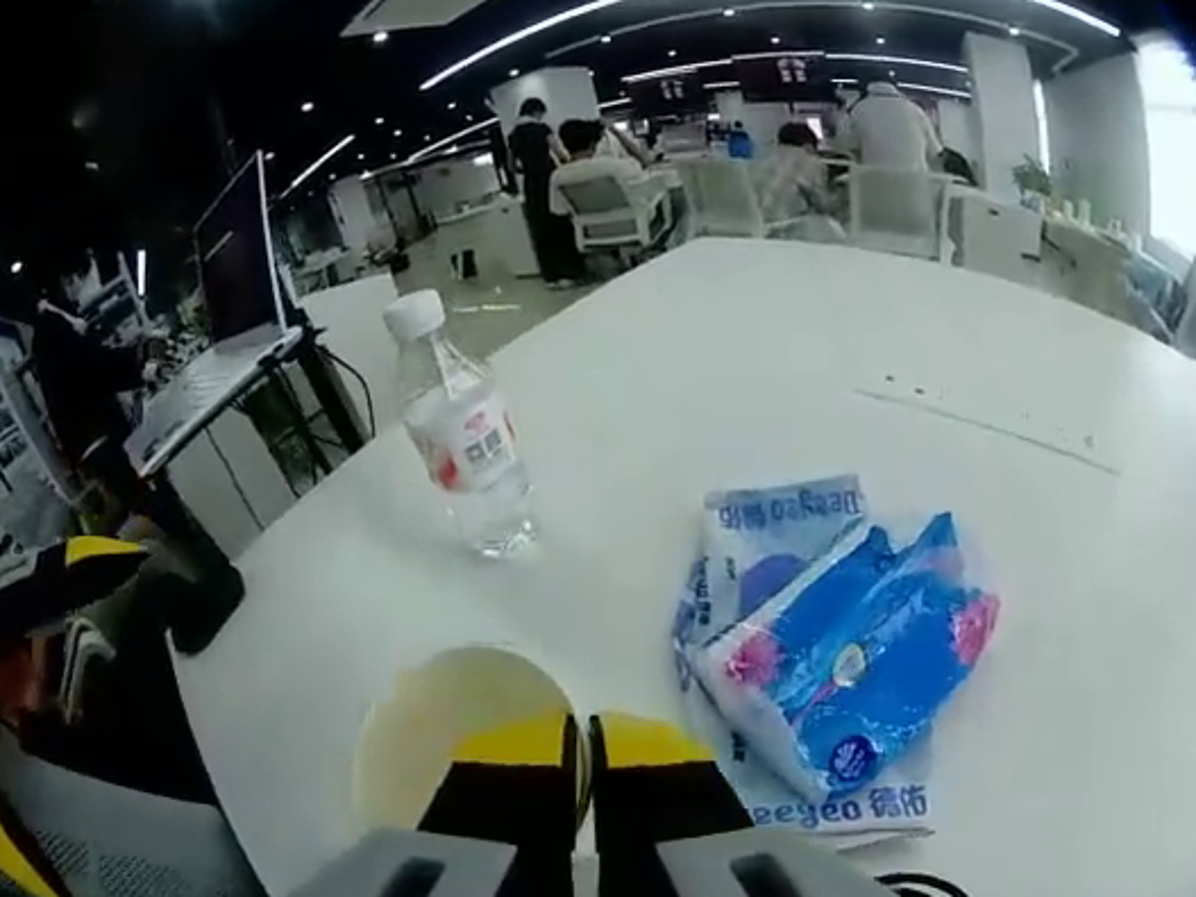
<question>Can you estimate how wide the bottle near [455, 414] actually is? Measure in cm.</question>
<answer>Just about 5.6 cm.</answer>
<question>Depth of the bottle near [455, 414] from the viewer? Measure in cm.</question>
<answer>I'd estimate 25.0 cm.</answer>
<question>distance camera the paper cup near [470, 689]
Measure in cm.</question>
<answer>12.8 cm or so.</answer>
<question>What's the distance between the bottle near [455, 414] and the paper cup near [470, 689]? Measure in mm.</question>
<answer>I get 164 mm.</answer>
